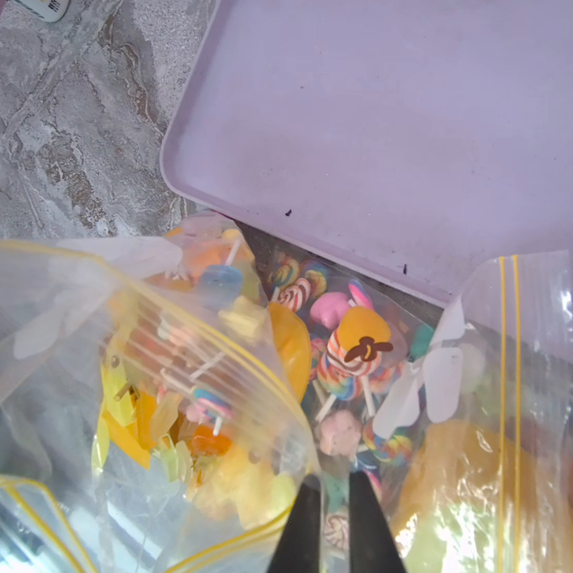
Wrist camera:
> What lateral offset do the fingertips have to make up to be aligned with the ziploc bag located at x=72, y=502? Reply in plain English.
For the fingers to line up with the ziploc bag located at x=72, y=502, the hand should shift 20.5 centimetres to the left.
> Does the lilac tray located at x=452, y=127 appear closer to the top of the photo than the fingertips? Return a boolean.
True.
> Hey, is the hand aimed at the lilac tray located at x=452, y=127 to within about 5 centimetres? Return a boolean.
false
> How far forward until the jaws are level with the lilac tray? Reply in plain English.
Moving straight along its axis, the tool tip reaches the level of the lilac tray after 16.9 centimetres.
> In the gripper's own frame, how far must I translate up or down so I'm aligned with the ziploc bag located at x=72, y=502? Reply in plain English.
For the arm to point straight at the ziploc bag located at x=72, y=502, its up/down shift in the end effector's frame is 17.2 centimetres down.
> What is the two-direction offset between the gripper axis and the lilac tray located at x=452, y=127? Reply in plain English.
The in-plane displacement from the gripper axis to the lilac tray located at x=452, y=127 amounts to 7.2 centimetres to the right and 7.8 centimetres up.
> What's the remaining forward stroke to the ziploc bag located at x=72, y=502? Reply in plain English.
Moving straight along its axis, the tool tip reaches the level of the ziploc bag located at x=72, y=502 after 11.4 centimetres.
